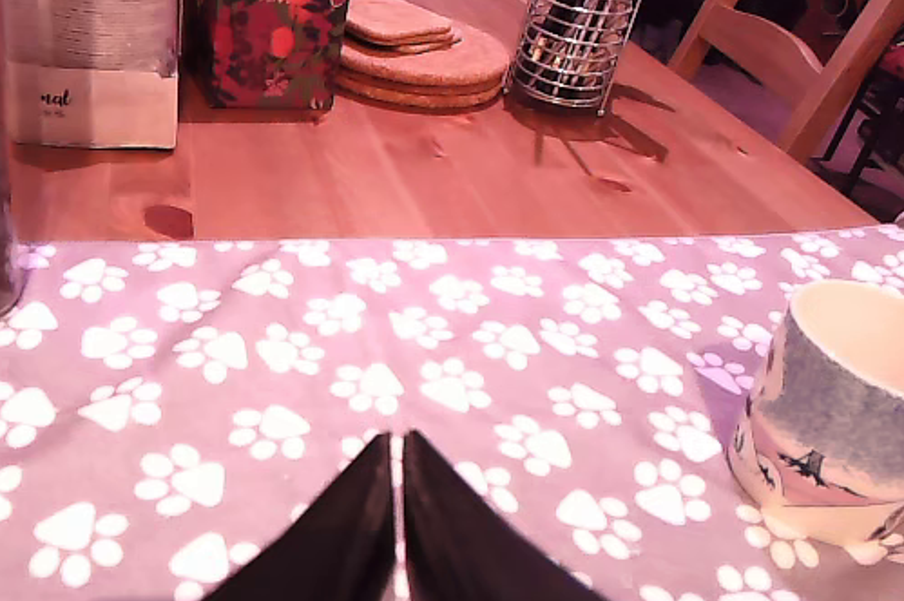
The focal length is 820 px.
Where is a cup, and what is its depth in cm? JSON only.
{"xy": [834, 442], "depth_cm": 30.8}
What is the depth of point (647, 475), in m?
0.345
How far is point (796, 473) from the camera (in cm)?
32.4
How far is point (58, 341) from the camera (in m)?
0.360
